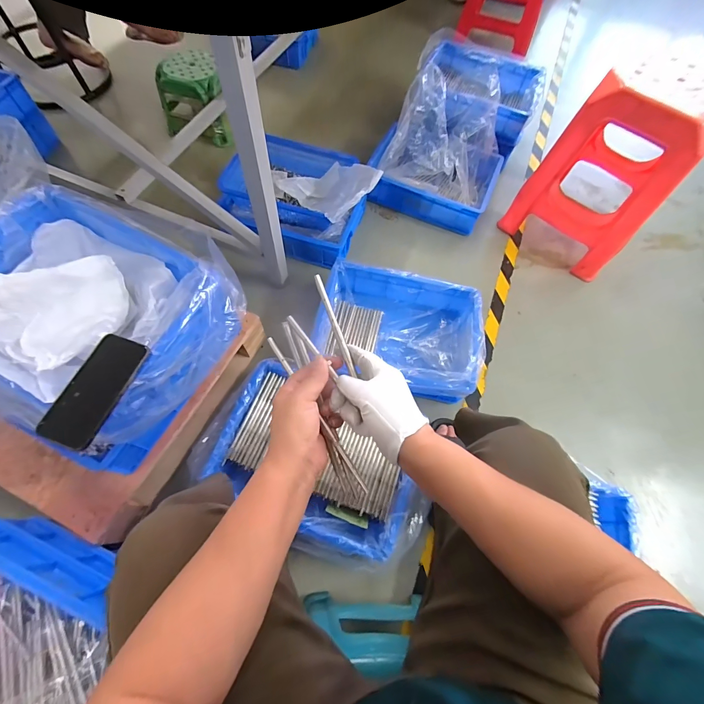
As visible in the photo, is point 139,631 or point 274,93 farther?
point 274,93

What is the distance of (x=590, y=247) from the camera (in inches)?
43.00

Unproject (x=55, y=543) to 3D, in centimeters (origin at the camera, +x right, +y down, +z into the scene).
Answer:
(-49.2, 31.7, 57.8)

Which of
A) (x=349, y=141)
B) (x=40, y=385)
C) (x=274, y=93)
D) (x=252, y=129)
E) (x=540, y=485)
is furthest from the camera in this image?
(x=349, y=141)

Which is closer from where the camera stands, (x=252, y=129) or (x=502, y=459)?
(x=502, y=459)

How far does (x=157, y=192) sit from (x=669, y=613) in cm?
132.7

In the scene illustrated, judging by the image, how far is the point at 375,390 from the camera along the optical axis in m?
0.348

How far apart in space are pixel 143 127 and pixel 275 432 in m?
1.888

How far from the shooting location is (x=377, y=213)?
120.5 cm

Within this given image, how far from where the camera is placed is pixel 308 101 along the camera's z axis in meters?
1.685

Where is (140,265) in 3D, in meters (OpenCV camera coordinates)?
(-0.390, -0.160, 0.644)

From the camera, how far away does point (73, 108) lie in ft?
2.519

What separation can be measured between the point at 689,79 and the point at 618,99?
0.193 metres

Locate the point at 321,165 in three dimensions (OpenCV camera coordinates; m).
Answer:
(-0.098, -0.597, 1.113)

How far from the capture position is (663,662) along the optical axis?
205 mm

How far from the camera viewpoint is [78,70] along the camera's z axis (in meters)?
1.291

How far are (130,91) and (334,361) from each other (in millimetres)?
1821

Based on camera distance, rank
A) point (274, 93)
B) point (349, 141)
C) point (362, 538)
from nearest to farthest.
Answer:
point (362, 538), point (274, 93), point (349, 141)

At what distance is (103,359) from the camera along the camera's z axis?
1.666ft

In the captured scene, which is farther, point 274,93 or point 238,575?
point 274,93

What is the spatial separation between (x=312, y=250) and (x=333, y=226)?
0.312 feet

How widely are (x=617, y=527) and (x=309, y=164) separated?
1257mm

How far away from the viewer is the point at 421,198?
1.163 meters
